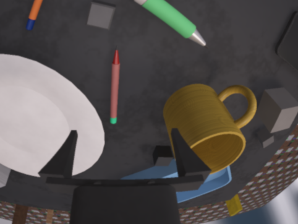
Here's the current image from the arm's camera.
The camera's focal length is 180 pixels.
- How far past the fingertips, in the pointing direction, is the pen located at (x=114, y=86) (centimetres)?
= 6.7
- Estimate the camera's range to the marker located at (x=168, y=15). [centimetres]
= 14.9
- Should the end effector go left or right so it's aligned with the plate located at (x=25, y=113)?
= left
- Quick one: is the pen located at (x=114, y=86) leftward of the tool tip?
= yep
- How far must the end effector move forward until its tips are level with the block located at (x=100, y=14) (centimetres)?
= 5.4
